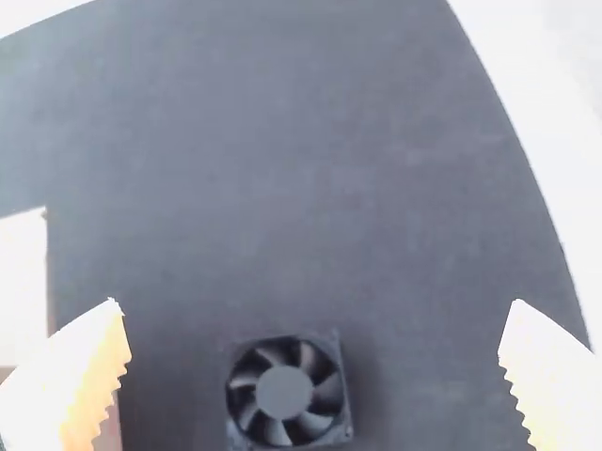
Pixel x=134, y=86 sits 61.0 cm from the camera.
The camera sees pixel x=425, y=357 at a depth of 40.1 cm.
Pixel x=210, y=168 lies at a distance from pixel x=251, y=318 of about 17.3 cm.
The depth gap between pixel x=251, y=318 and the farther pixel x=537, y=23 is 16.9 cm.
